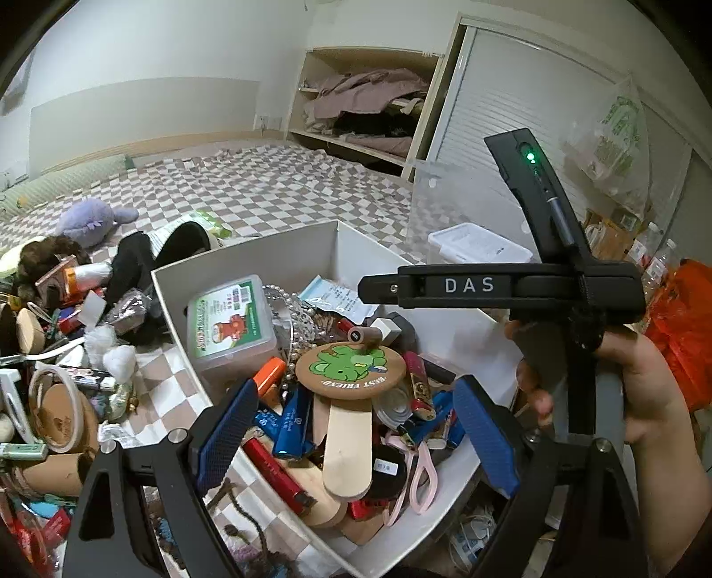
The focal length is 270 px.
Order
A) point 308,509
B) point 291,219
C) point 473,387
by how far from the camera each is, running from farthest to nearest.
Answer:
point 291,219 → point 308,509 → point 473,387

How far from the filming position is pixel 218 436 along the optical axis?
7.2 centimetres

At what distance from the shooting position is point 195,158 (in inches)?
32.71

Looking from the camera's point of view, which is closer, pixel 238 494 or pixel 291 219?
pixel 238 494

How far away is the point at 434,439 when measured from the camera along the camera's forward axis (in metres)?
0.206

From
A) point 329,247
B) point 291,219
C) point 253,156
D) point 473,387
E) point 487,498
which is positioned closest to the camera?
point 473,387

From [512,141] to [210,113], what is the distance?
52.87 inches

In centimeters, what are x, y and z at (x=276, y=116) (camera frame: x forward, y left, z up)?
(116.9, 41.4, 101.4)

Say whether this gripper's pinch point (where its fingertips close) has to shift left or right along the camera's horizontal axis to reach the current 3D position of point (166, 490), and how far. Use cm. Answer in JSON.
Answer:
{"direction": "left", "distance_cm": 4.8}

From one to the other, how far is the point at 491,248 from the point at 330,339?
0.264 meters

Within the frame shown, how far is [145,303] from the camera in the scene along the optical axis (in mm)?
237

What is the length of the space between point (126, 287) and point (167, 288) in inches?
5.09

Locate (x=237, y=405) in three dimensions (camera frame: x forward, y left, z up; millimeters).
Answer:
(90, 43, -37)

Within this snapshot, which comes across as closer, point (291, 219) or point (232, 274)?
point (232, 274)

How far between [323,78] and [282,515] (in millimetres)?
1748

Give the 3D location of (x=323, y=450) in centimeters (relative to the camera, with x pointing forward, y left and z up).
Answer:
(19.8, 2.4, -11.6)

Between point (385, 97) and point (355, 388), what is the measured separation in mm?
1159

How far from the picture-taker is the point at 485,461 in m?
0.074

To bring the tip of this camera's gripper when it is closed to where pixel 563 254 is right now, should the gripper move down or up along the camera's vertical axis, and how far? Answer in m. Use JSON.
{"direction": "up", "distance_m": 0.058}

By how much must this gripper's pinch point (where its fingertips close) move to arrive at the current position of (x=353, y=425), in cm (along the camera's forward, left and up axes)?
(6.2, 0.0, -5.5)

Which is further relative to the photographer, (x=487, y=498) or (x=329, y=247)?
(x=329, y=247)

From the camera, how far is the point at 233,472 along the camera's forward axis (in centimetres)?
19.6

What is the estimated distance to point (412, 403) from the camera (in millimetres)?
212

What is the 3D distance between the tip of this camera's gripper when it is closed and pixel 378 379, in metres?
0.082

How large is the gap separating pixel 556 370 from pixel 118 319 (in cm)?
38.0

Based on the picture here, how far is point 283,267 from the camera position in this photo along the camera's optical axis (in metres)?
0.340

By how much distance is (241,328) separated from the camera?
235 millimetres
